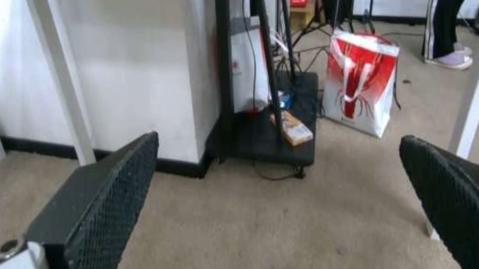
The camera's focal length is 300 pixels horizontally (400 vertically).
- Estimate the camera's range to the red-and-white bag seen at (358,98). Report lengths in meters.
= 1.270
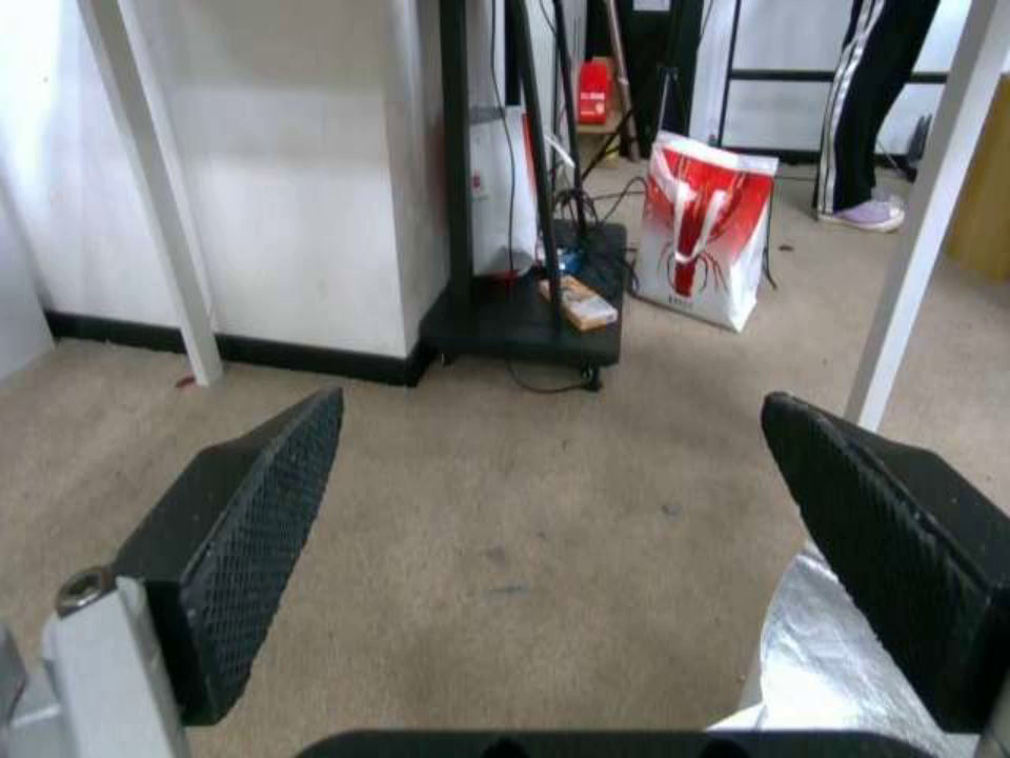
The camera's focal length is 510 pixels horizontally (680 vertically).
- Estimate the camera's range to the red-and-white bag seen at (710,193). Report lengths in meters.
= 1.166
